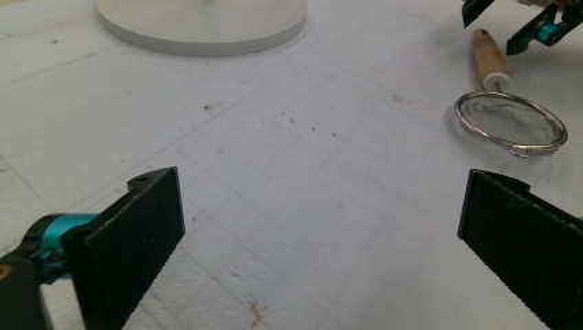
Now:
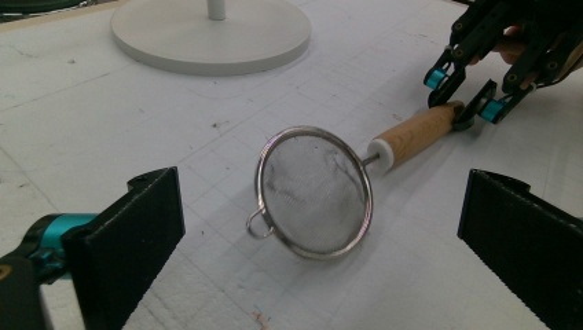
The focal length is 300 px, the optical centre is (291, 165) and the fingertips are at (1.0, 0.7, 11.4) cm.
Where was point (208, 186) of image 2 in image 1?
[200, 170]
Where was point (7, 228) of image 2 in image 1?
out of view
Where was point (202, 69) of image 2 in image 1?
[193, 49]
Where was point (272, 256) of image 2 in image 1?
[268, 242]
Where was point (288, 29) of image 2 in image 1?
[283, 8]
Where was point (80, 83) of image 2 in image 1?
[63, 63]
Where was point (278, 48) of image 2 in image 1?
[273, 27]
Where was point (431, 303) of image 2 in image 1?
[434, 289]
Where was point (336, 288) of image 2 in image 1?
[335, 275]
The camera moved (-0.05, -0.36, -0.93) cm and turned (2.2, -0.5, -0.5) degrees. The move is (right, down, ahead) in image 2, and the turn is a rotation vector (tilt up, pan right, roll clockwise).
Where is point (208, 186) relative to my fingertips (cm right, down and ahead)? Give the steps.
Same point in image 1: (200, 170)
Lens distortion: small
With the camera's turn undone = (200, 170) rotated by (-2.2, 0.5, 0.5) degrees = (203, 181)
Shift in x = 203 − 208 = -5 px, too small to triangulate
Estimated depth ≈ 18.0 cm
Right of the camera = (x − centre x) × depth / focal length = (208 − 291) × 18.0 / 300 = -5.0 cm
Down from the camera = (y − centre y) × depth / focal length = (186 − 165) × 18.0 / 300 = 1.3 cm
From the fingertips = (right, down, depth) − fingertips = (-5.0, 1.3, 18.0) − (1.0, 0.7, 11.4) = (-6.0, 0.6, 6.6) cm
Between the fingers? no
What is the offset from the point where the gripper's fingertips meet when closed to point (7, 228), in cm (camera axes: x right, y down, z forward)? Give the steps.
Same point in image 1: out of view, so can't triangulate
Estimated depth ≈ 14.7 cm
Right of the camera ≈ -14.1 cm
Down from the camera ≈ 3.2 cm
From the fingertips = (right, down, depth) − fingertips = (-14.1, 3.2, 14.7) − (1.0, 0.7, 11.4) = (-15.1, 2.5, 3.3) cm
Between the fingers? no
